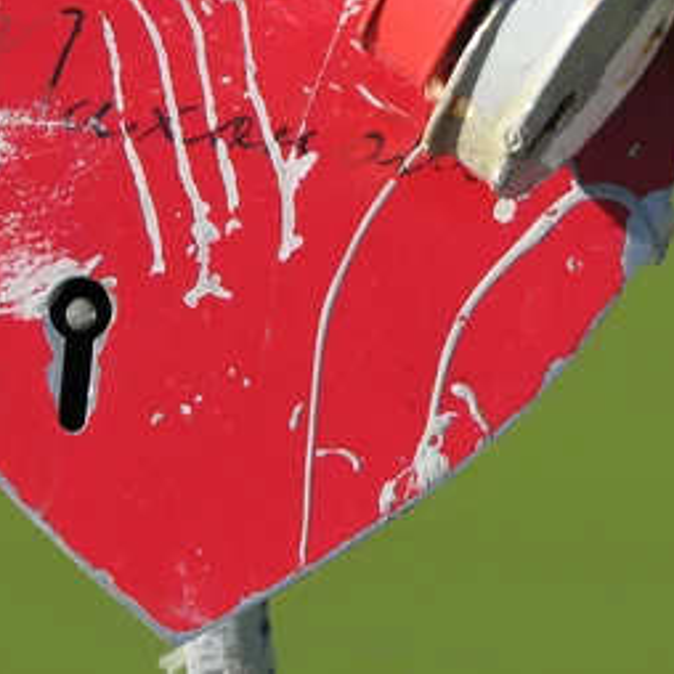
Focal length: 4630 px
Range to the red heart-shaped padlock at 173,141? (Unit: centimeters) 58.5 cm
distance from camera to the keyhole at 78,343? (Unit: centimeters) 58.4 cm
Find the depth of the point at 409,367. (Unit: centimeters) 58.4 cm
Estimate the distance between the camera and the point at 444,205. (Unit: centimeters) 58.3 cm
